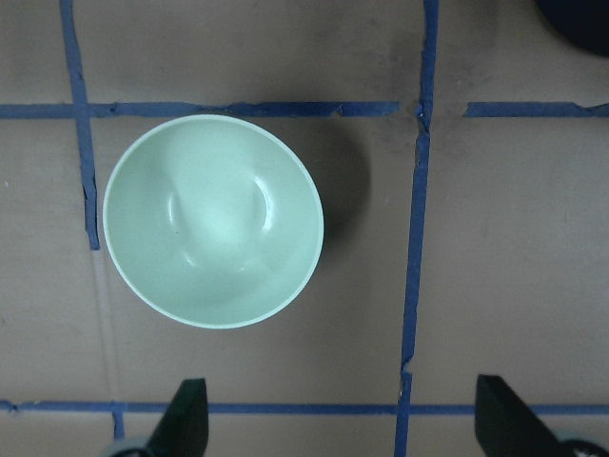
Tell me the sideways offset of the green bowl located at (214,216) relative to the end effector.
left 3.1 inches
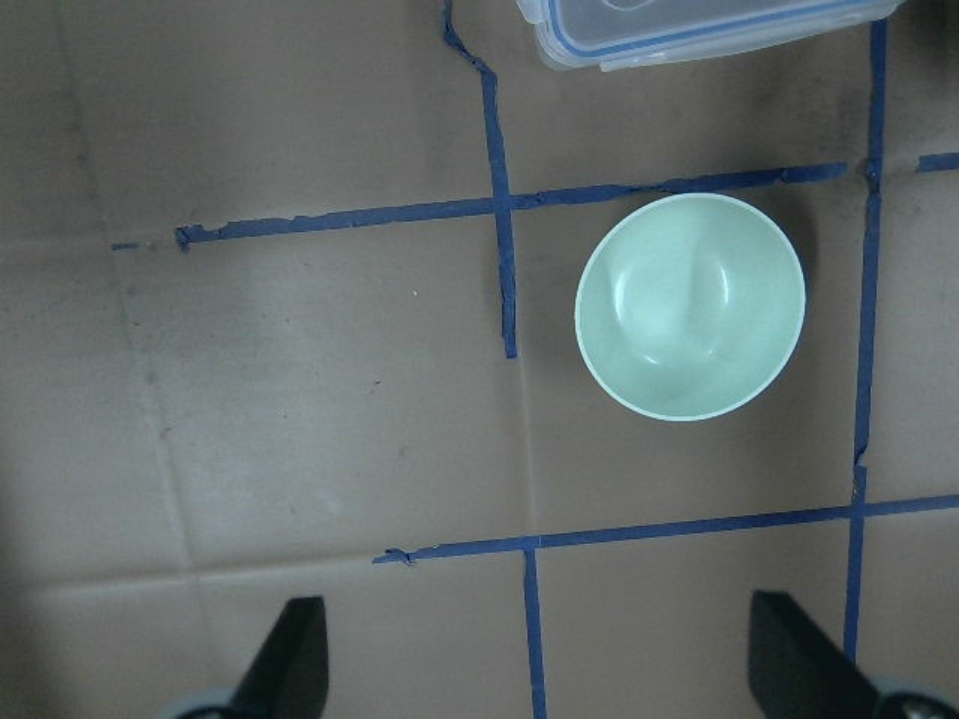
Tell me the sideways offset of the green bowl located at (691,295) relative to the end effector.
right 4.8 inches
